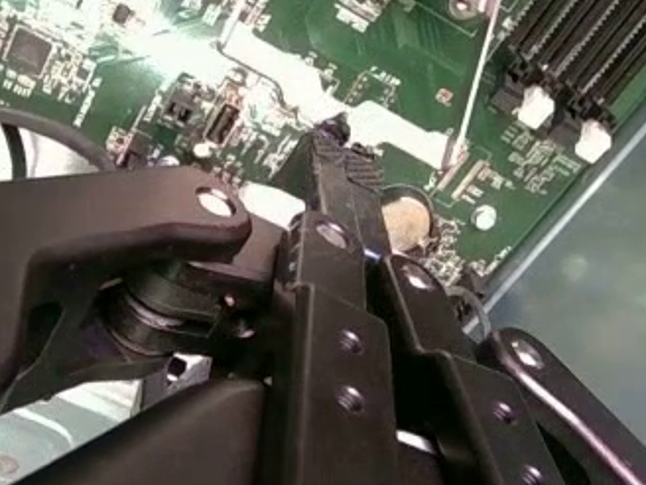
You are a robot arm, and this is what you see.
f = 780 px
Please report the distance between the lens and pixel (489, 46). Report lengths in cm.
Pixel (489, 46) sits about 22 cm away.
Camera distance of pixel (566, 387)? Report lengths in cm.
12 cm.
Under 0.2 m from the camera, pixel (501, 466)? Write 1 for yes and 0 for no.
1
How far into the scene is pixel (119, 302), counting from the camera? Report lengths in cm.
About 11 cm.
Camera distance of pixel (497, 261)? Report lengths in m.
Pixel (497, 261) sits about 0.26 m away.
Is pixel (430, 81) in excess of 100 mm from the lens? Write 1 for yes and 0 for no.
1
